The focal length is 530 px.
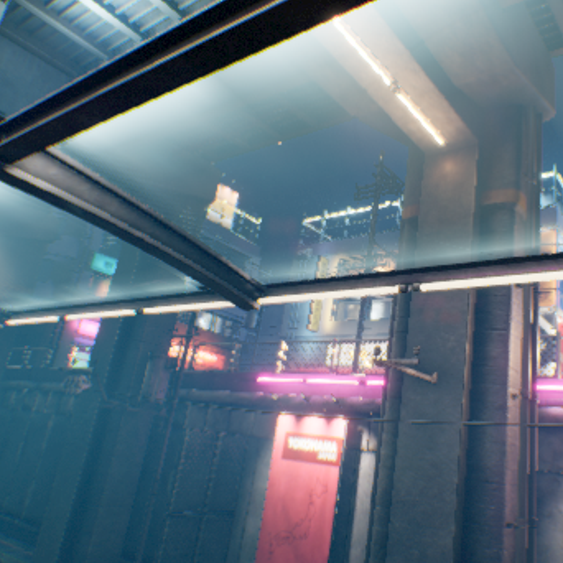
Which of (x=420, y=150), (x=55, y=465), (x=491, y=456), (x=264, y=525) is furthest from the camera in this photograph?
(x=55, y=465)

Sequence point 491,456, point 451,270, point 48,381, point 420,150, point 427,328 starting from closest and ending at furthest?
point 451,270 < point 491,456 < point 427,328 < point 420,150 < point 48,381

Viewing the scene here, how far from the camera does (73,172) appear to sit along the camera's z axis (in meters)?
5.34

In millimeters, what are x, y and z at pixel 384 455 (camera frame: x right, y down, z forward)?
(2453, 4051, 12060)

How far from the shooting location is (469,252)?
11.7 m

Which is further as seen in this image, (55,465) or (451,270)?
(55,465)

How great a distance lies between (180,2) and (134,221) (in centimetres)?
1131

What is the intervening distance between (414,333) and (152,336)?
38.8 feet

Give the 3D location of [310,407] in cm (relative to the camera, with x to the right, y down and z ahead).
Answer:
(103, 398, 1677)

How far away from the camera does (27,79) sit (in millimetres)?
17916

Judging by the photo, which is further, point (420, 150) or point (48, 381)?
point (48, 381)

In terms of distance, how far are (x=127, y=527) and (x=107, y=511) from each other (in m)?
1.05

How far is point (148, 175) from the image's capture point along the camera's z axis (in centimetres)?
2061

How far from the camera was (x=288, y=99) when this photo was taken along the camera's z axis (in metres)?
17.6

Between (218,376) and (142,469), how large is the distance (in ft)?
15.6

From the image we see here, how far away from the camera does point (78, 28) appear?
16625 millimetres

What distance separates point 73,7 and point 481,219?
1254 centimetres

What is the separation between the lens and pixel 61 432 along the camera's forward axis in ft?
88.2

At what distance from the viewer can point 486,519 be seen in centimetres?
998

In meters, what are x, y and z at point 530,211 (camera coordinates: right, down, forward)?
(5.98, -1.68, 11.72)

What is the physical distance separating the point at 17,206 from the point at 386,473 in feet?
86.8

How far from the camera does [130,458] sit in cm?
1997

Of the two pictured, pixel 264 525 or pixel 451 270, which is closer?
pixel 451 270
